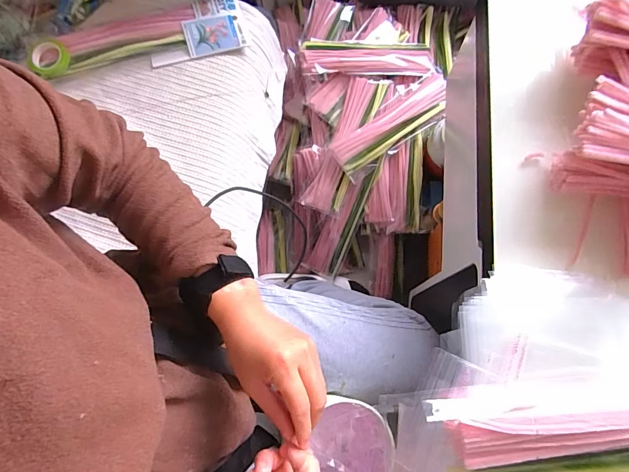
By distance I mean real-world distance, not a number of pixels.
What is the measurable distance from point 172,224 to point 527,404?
33.9cm

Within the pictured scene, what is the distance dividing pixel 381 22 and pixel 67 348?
3.120ft

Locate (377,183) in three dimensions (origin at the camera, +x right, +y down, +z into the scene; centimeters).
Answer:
(13.7, -11.5, 81.7)

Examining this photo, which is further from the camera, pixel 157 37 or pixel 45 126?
pixel 157 37

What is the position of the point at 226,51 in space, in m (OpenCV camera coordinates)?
(-0.152, -0.318, 0.644)

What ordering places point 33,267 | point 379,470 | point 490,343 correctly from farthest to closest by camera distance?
point 379,470
point 490,343
point 33,267

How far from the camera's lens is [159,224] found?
1.106 ft

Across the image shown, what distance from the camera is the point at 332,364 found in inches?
17.70

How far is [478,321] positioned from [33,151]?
0.377m

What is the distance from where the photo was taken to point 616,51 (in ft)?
1.279

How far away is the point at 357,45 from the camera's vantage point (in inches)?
33.29

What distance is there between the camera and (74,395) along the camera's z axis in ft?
0.666

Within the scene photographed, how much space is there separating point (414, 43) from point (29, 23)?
78.6 cm

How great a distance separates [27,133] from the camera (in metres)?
0.241

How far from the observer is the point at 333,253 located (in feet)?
2.847

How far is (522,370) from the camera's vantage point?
0.328 m

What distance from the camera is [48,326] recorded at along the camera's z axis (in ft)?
0.647

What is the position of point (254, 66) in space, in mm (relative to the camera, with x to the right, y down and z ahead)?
(-108, -305, 673)

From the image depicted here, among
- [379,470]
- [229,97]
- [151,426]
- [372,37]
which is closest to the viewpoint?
[151,426]

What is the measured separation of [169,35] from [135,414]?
618mm

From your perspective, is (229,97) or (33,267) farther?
(229,97)

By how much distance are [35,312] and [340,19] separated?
94.7 centimetres

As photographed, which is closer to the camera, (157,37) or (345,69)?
(157,37)
